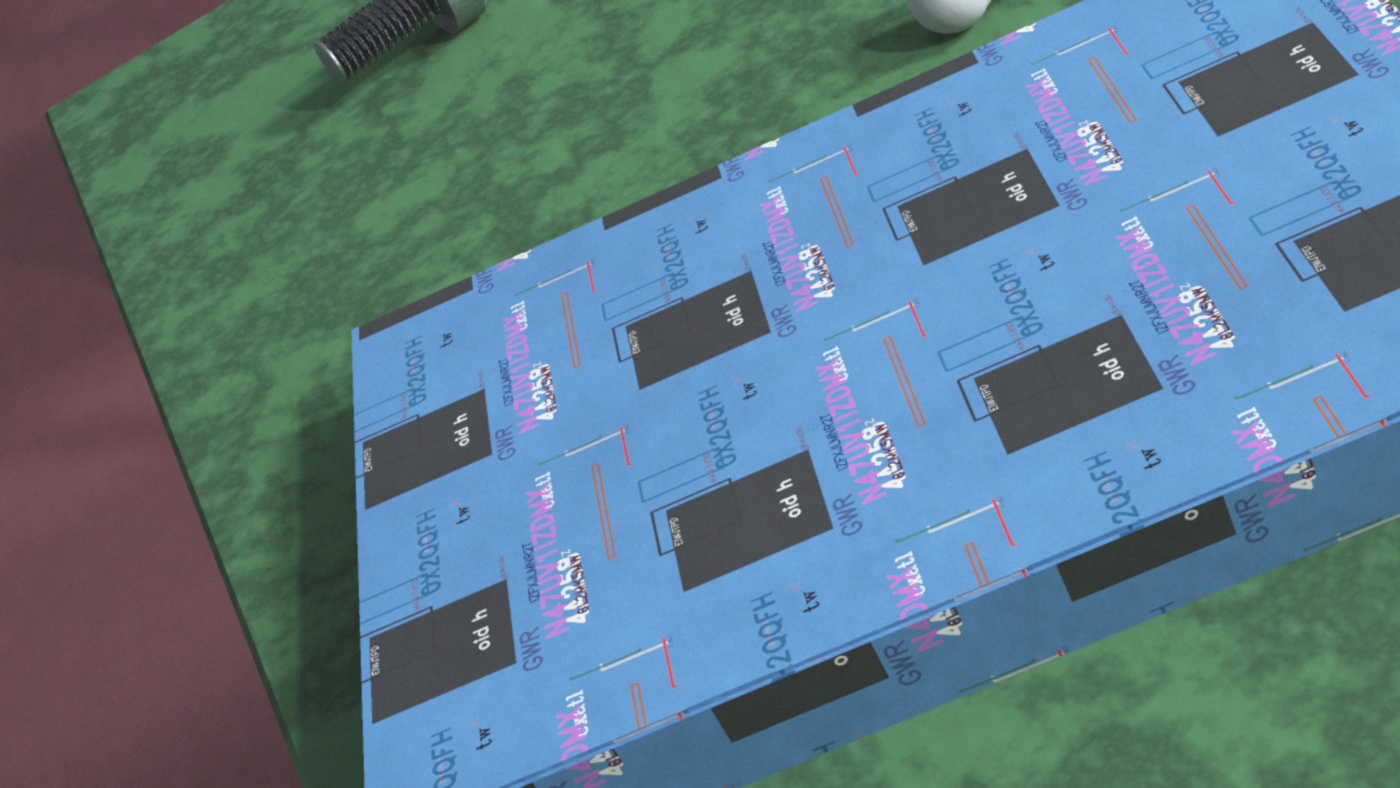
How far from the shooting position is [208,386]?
551 mm

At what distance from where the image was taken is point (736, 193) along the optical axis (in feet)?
1.560

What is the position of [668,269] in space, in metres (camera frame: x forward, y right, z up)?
(0.464, -0.007, 0.028)

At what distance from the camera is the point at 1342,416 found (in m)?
0.350

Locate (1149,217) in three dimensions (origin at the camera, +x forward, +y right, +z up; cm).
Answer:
(41.0, 8.8, 3.5)

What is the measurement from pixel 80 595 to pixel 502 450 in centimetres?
131.2

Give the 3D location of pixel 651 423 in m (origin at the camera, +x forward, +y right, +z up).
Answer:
(0.425, -0.010, -0.006)

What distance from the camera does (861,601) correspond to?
1.192 feet

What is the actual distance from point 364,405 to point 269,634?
0.182ft

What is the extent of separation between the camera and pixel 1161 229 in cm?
40.5

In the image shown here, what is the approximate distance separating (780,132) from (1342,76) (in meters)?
0.156

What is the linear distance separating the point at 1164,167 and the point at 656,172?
16.0 centimetres

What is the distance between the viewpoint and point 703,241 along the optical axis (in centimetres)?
46.6

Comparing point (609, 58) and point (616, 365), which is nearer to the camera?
point (616, 365)

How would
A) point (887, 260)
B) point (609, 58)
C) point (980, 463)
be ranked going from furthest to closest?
point (609, 58) > point (887, 260) > point (980, 463)

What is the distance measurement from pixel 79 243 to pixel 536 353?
178.5cm

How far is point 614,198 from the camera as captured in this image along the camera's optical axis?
53.9cm

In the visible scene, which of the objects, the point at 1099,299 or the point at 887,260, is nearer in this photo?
the point at 1099,299

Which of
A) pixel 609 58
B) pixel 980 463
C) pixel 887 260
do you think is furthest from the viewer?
pixel 609 58

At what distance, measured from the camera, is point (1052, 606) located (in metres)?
0.359

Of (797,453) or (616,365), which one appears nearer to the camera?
(797,453)

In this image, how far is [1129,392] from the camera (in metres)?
0.375
